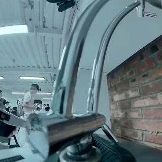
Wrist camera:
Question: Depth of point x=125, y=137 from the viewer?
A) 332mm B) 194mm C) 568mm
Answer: A)

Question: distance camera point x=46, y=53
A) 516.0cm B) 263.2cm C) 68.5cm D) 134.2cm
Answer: B)

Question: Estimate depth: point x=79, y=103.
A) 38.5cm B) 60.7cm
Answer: A)

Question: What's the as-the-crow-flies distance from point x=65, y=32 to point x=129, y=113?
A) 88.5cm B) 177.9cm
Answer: B)

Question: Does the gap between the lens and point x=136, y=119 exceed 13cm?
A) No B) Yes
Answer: B)

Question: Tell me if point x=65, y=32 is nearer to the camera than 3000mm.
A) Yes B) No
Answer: A)

